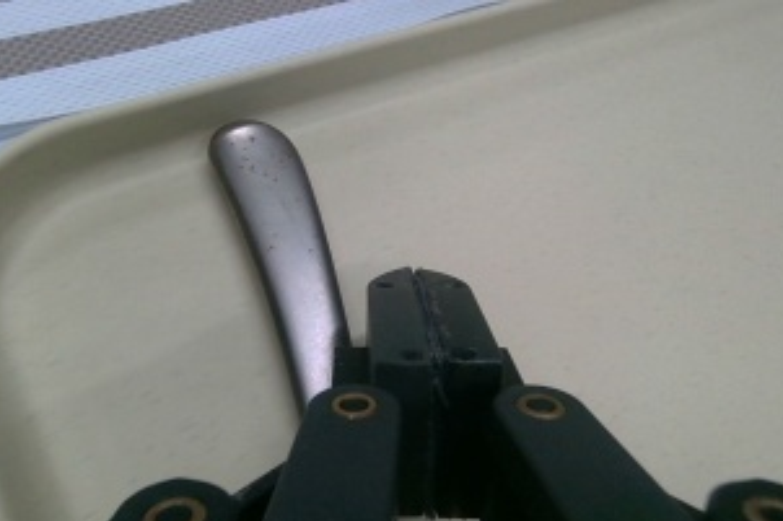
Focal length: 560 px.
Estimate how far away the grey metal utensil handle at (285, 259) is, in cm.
12.1
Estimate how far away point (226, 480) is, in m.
0.097
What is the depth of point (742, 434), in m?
0.122
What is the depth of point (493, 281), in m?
0.124
